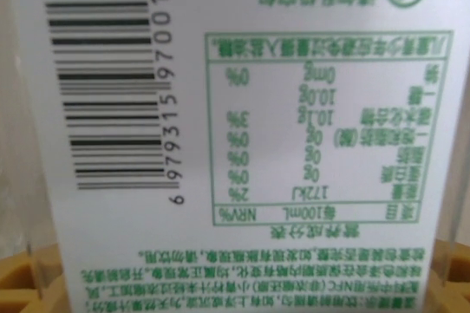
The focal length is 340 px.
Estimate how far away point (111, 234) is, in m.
0.045
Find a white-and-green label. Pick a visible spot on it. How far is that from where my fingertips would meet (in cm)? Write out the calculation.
Where the fingertips would meet: at (241, 238), depth ≈ 9.4 cm
White-and-green label: at (246, 77), depth ≈ 3.9 cm
Forward = object depth - fingertip depth = 3.9 - 9.4 = -5.5 cm
Right of the fingertips ≈ 0.0 cm
Down from the fingertips ≈ -3.9 cm
Total distance = √(forward² + right² + down²) = √((-5.5)² + 0.0² + (-3.9)²) = 6.7 cm
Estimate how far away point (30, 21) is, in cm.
3.7
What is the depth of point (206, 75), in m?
0.039
